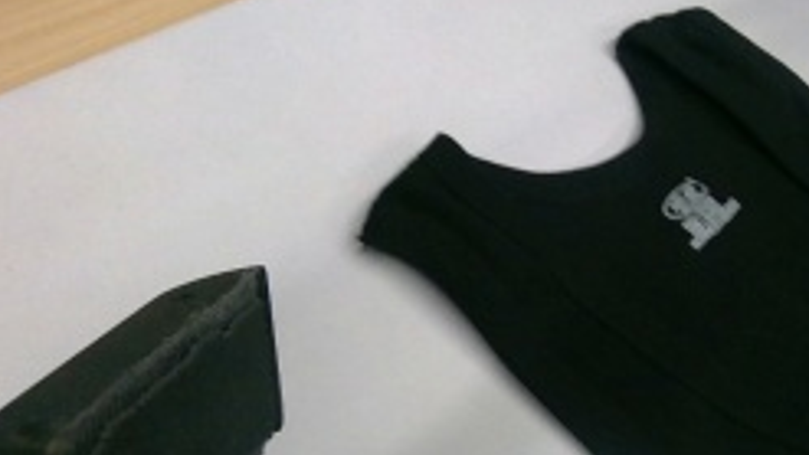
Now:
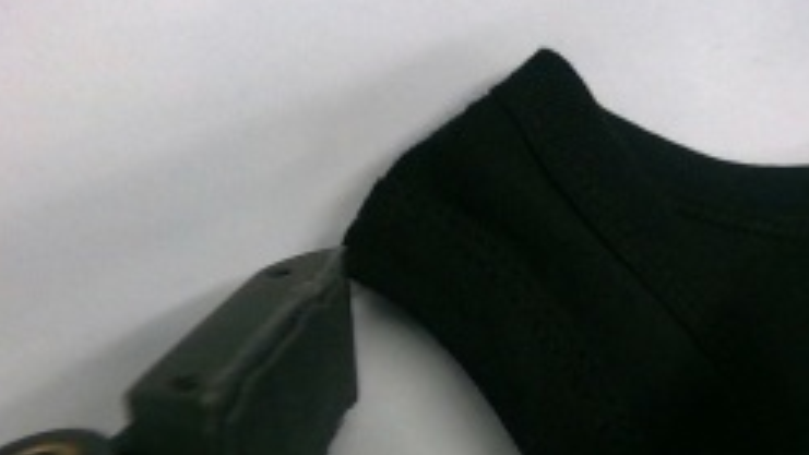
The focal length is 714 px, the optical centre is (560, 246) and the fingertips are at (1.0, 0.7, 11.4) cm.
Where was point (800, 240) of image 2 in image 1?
[582, 203]
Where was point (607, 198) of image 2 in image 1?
[481, 196]
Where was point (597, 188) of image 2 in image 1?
[475, 192]
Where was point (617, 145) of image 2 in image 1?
[481, 173]
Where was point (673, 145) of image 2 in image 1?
[511, 169]
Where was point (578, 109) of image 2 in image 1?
[460, 160]
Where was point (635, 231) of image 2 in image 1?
[497, 209]
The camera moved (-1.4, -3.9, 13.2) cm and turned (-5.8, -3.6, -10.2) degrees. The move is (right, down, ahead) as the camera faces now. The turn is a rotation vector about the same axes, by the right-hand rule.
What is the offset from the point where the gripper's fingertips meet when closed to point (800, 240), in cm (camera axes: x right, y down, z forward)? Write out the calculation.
In image 1: (582, 203)
Lens distortion: small
Without the rotation = (582, 203) rotated by (5.8, 3.6, 10.2) degrees = (641, 138)
Parallax in x = 641 - 800 = -159 px
Pixels from centre = 641 - 560 = 81 px
Depth = (focal length * move right - pixels from centre * move ahead) / parallax = (714 * (-1.4) - 81 * 13.2) / (-159) = (-999.6 - 1069.2) / (-159) = -2068.8 / (-159) = 13.0 cm
Right of the camera = (x - centre x) * depth / focal length = (800 - 560) * 13.0 / 714 = 4.4 cm
Down from the camera = (y - centre y) * depth / focal length = (240 - 246) * 13.0 / 714 = -0.1 cm
Offset = (right, down, depth) - fingertips = (4.4, -0.1, 13.0) - (1.0, 0.7, 11.4) = (3.4, -0.8, 1.6) cm
Between the fingers? no
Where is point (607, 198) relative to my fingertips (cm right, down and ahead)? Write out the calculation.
In image 1: (481, 196)
Lens distortion: small
Without the rotation = (481, 196) rotated by (5.8, 3.6, 10.2) degrees = (542, 114)
Parallax in y = 114 - 198 = -84 px
Pixels from centre = 114 - 246 = -132 px
Depth = (focal length * move down - pixels from centre * move ahead) / parallax = (714 * (-3.9) - (-132) * 13.2) / (-84) = (-2784.6 - (-1742.4)) / (-84) = -1042.2 / (-84) = 12.4 cm
Right of the camera = (x - centre x) * depth / focal length = (607 - 560) * 12.4 / 714 = 0.8 cm
Down from the camera = (y - centre y) * depth / focal length = (198 - 246) * 12.4 / 714 = -0.8 cm
Offset = (right, down, depth) - fingertips = (0.8, -0.8, 12.4) - (1.0, 0.7, 11.4) = (-0.2, -1.5, 1.0) cm
Between the fingers? maybe
